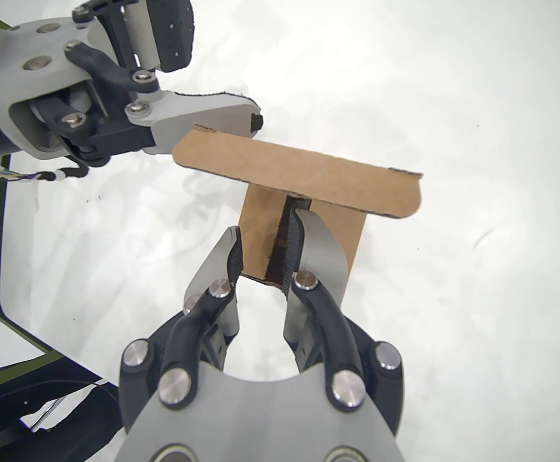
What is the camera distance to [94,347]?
306mm

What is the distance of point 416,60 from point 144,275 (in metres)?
0.377

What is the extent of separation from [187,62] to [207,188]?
0.397 ft

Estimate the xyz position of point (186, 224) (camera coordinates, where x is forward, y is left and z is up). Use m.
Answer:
(0.265, 0.112, 0.008)

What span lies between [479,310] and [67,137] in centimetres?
30.9

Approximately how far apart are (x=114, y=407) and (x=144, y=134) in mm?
892

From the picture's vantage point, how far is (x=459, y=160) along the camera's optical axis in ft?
0.671

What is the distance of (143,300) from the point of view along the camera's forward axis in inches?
11.15

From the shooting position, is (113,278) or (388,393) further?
(113,278)

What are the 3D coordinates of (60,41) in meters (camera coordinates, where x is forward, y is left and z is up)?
(0.090, 0.100, 0.087)

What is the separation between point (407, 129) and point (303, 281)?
0.203 meters

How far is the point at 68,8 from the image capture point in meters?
0.298

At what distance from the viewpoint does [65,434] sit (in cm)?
50.9

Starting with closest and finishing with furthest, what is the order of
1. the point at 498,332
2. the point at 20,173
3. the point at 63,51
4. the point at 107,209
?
the point at 63,51
the point at 498,332
the point at 107,209
the point at 20,173

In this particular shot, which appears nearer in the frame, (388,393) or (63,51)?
(388,393)

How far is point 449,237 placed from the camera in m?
0.209

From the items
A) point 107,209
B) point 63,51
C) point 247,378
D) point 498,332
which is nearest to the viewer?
point 63,51

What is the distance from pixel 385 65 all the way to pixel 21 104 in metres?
0.266

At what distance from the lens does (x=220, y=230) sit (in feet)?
0.842

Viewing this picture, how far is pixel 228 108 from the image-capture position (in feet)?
0.315

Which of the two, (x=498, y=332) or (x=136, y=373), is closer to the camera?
(x=136, y=373)

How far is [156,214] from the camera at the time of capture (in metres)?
0.274

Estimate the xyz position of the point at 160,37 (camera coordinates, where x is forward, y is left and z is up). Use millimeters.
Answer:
(145, 82, 133)
